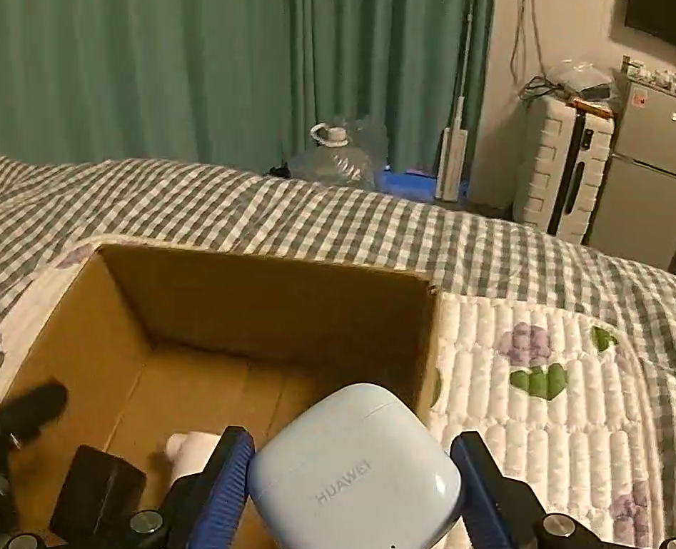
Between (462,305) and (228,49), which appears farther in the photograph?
(228,49)

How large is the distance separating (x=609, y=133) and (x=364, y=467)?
1613 millimetres

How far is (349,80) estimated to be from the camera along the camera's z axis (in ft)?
6.546

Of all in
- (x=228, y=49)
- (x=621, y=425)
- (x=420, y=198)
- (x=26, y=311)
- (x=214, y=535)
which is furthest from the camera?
(x=420, y=198)

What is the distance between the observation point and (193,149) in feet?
4.806

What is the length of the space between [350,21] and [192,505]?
214.9 centimetres

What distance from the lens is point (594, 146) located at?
1.329 m

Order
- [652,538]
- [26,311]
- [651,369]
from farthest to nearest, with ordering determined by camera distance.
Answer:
[26,311] → [651,369] → [652,538]

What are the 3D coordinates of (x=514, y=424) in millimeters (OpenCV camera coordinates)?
(118, 98, 266)

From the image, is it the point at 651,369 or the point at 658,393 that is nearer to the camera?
the point at 658,393

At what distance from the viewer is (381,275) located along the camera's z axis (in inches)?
8.98

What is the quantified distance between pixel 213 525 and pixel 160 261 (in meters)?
0.209

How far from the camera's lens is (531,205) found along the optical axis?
153.9 centimetres

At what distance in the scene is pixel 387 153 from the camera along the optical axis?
2.115 metres

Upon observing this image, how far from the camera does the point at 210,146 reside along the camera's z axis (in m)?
1.562

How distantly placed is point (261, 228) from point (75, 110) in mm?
933

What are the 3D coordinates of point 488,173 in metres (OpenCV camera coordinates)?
(0.706, -0.493, 1.974)

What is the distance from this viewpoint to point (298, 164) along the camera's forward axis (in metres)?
1.563

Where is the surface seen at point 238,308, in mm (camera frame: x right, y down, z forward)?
(-63, 21, 275)

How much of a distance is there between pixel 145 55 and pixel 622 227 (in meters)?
1.762

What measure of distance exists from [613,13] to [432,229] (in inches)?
67.92

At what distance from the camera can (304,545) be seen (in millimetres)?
88

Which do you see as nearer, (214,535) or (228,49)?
(214,535)
